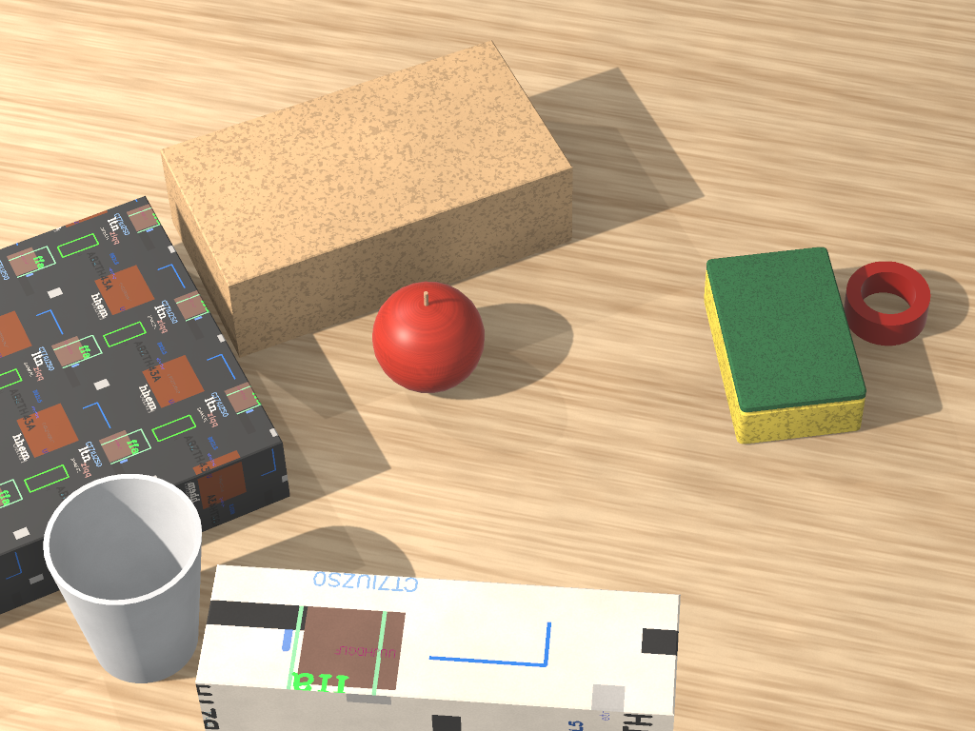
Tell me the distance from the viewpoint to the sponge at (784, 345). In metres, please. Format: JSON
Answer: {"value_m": 1.45}
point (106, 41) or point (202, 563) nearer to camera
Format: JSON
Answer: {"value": "point (202, 563)"}
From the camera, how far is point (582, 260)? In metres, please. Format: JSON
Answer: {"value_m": 1.54}
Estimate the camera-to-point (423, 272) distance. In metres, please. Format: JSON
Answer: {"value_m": 1.51}
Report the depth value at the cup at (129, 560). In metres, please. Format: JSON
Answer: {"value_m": 1.37}
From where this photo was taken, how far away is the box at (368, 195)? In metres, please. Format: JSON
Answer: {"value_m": 1.49}
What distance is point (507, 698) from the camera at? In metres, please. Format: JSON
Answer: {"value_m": 1.02}
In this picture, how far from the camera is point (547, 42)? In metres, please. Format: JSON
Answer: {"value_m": 1.66}
